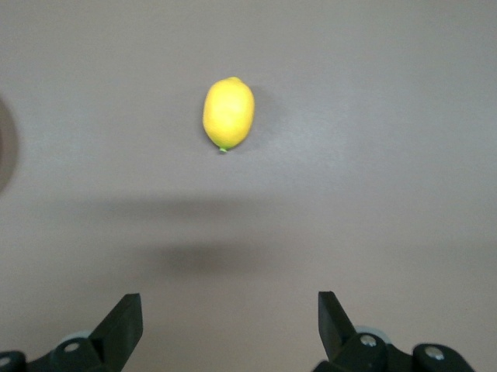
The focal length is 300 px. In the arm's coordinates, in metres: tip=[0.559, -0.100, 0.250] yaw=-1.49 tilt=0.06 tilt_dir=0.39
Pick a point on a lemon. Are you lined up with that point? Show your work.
Lemon: pixel (228, 112)
Spot straight below the gripper: (244, 219)
Error right in the image ≈ -0.015 m
Error up in the image ≈ 0.136 m
Image right, in the arm's axes = (cos(yaw), sin(yaw)) = (cos(-1.49), sin(-1.49)) = (0.081, -0.997)
Image up, in the arm's axes = (-sin(yaw), cos(yaw)) = (0.997, 0.081)
Move = error right × image right + error up × image up = -0.015 × (0.081, -0.997) + 0.136 × (0.997, 0.081) = (0.134, 0.026) m
Target = tip + move = (0.559, -0.100) + (0.134, 0.026) = (0.693, -0.074) m
Length of the move = √(0.134² + 0.026²) = 0.136 m
Lined up (within 0.02 m)? 0.136 ≥ 0.02, so no
